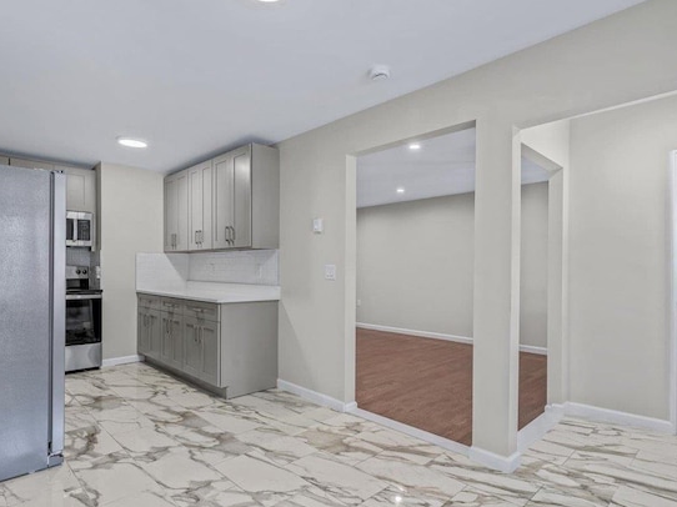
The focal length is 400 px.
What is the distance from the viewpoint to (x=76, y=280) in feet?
16.6

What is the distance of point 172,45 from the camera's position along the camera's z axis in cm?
239

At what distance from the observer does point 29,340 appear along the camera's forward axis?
95.3 inches

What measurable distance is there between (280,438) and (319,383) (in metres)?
0.82

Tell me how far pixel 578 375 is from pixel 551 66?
8.15 feet

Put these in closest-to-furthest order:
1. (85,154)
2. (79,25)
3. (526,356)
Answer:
1. (79,25)
2. (85,154)
3. (526,356)

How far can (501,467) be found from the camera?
2348 millimetres

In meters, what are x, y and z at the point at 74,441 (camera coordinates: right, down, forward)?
(-1.84, 1.31, 2.83)

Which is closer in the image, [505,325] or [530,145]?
[505,325]

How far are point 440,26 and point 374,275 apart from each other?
591 centimetres

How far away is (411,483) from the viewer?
7.31 feet

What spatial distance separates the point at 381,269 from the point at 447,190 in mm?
2085

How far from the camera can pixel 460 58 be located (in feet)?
8.09

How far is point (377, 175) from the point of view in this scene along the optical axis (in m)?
5.47

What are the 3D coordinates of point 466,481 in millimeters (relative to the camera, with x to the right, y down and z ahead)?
(740, 1317, 2242)

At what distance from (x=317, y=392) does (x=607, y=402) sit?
2428mm

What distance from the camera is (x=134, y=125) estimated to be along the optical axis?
3.71 meters

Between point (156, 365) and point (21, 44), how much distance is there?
3.60 meters

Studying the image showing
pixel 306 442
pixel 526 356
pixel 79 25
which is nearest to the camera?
pixel 79 25

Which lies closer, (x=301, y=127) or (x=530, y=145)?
(x=530, y=145)

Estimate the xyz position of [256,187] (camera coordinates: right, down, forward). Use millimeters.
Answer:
(-786, -628, 3966)

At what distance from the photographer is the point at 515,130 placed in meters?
2.40

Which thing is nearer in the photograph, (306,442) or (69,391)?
(306,442)
